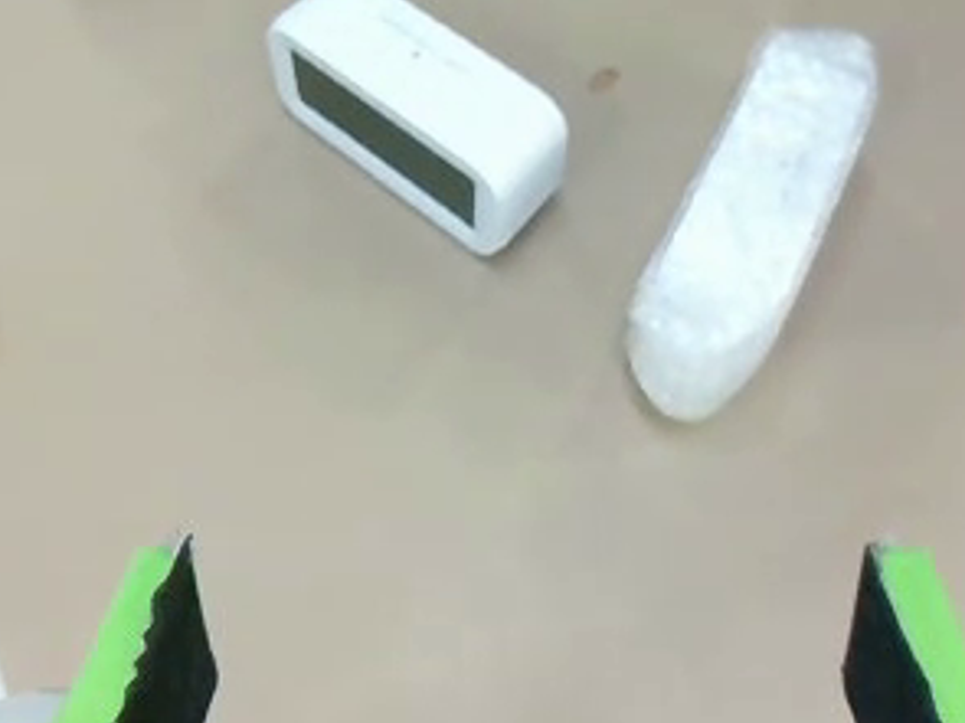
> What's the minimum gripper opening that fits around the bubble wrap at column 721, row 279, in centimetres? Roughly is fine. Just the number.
5
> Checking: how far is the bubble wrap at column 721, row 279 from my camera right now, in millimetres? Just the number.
431
